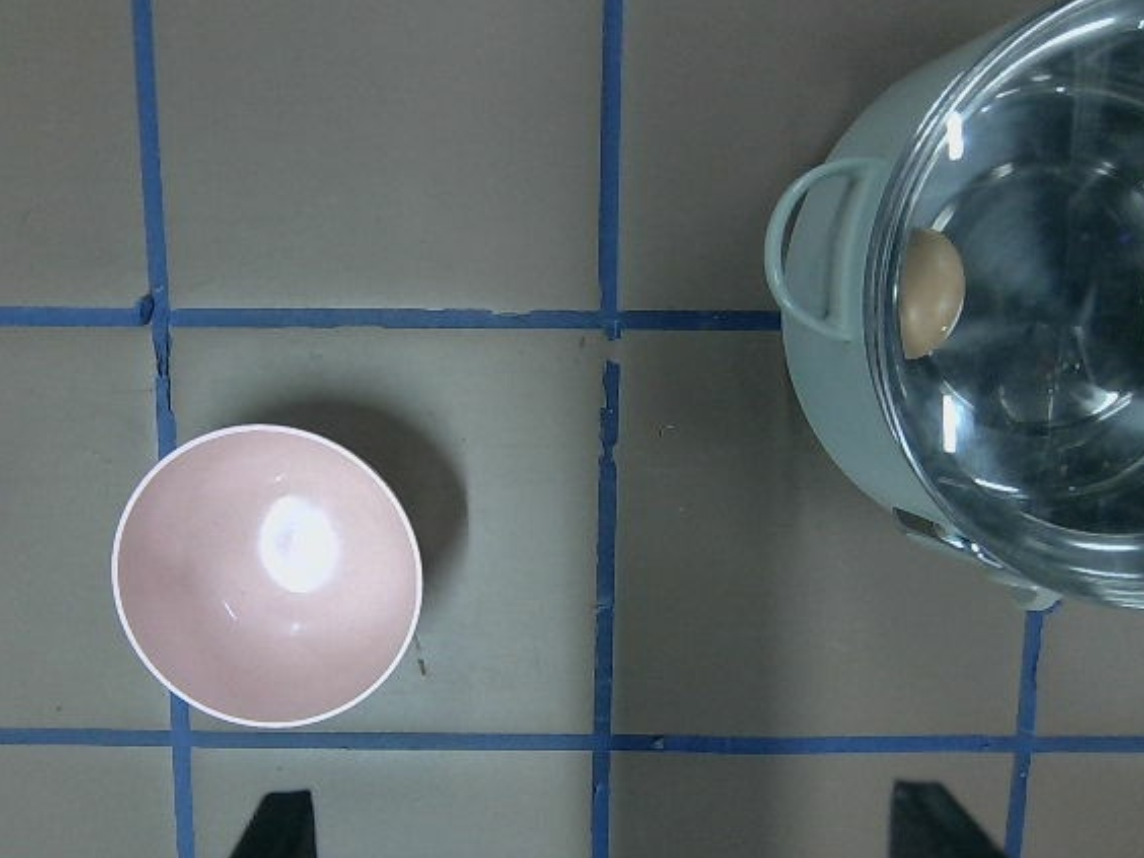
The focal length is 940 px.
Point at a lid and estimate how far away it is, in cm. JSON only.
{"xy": [1015, 276], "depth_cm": 46.3}
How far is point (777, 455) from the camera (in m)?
0.509
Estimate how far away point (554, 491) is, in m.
0.513
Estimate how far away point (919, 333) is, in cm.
42.2
